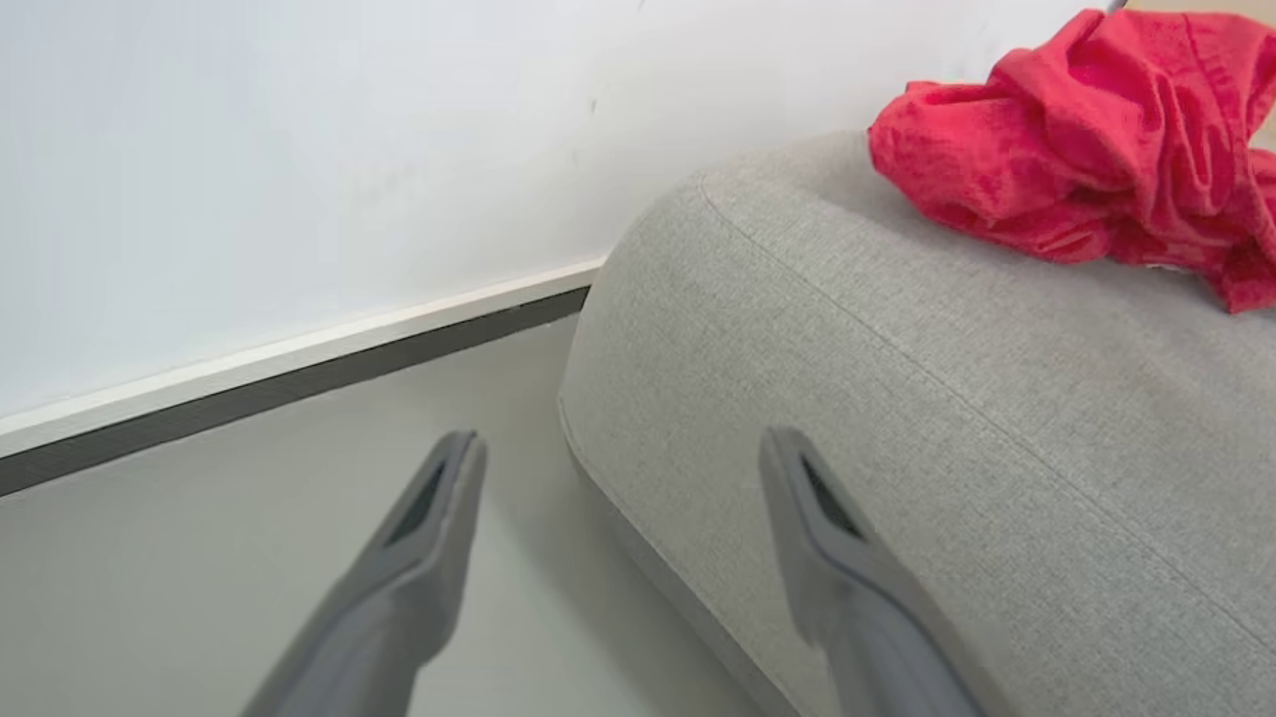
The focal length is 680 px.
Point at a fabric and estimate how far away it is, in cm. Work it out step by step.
Location: (1082, 160)
Endpoints: (1082, 262), (1151, 13)
Size in pixels = sqrt((1151 - 1082)^2 + (262 - 13)^2) = 258 px
True size ≈ 13.2 cm
Depth = focal length * true size / size in pixels = 680 * 13.2 / 258 = 34.8 cm
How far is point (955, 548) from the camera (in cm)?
32.1
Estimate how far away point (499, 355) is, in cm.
75.4
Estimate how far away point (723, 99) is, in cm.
75.1
